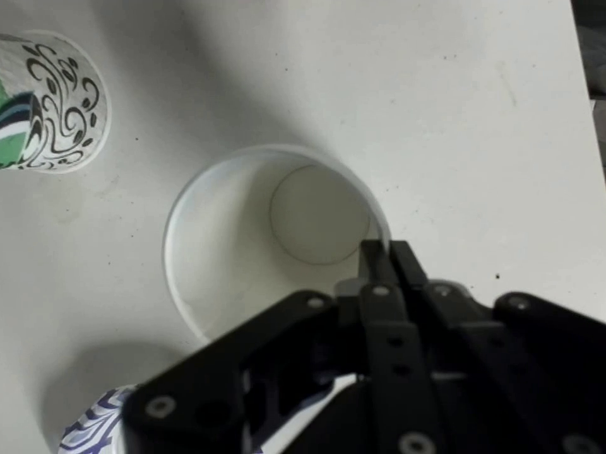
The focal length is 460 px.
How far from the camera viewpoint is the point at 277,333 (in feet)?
0.348

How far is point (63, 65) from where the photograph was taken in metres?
0.259

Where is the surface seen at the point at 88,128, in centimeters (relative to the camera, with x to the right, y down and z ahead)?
(-12.9, -5.9, 27.7)

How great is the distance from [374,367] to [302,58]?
226 millimetres

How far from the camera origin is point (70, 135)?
0.265 m

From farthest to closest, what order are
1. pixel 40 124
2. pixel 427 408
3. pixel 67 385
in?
pixel 67 385 > pixel 40 124 > pixel 427 408

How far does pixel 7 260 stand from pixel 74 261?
0.050 meters

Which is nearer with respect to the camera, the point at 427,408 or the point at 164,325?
the point at 427,408

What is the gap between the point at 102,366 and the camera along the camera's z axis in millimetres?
338

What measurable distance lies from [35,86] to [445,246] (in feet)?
0.814

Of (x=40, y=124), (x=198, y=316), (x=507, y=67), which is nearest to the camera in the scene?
(x=198, y=316)

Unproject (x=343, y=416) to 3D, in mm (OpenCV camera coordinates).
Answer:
(8, 35, 85)

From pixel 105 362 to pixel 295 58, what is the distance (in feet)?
0.823

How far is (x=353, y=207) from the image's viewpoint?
28.1cm

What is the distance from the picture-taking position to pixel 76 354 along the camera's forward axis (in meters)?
0.337

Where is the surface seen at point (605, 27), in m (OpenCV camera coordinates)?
(0.370, -0.245, 0.572)

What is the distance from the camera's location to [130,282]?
320 millimetres

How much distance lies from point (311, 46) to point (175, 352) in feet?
0.739

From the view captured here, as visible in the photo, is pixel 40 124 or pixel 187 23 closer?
pixel 40 124

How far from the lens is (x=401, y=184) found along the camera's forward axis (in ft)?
0.943

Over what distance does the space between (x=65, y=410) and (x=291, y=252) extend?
0.220 m

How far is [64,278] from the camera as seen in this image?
0.324 m

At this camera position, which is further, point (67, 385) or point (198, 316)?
point (67, 385)
